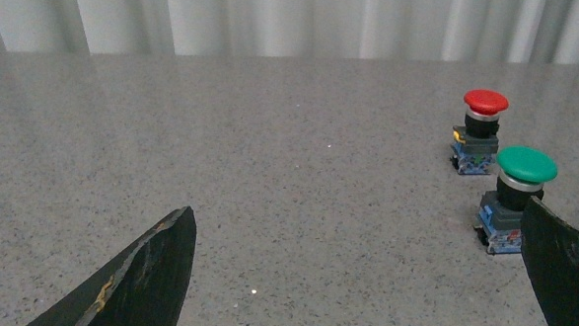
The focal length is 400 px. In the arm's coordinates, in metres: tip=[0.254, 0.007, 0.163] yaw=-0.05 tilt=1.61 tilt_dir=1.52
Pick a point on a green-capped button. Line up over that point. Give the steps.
Green-capped button: pixel (525, 166)
Spot straight below the gripper: below the image
Offset right in the image ~ 0.132 m
Offset up in the image ~ 0.142 m
Image right, in the arm's axes = (cos(yaw), sin(yaw)) = (cos(-0.05), sin(-0.05)) = (0.999, -0.050)
Image up, in the arm's axes = (-sin(yaw), cos(yaw)) = (0.050, 0.999)
Move = offset right * image right + offset up * image up = 0.132 * (0.999, -0.050) + 0.142 * (0.050, 0.999) = (0.139, 0.135) m
Target = tip + move = (0.254, 0.007) + (0.139, 0.135) = (0.393, 0.142) m
Distance to move = sqrt(0.139**2 + 0.135**2) = 0.194 m
Already lined up (within 0.02 m)? 0.194 >= 0.02, so no
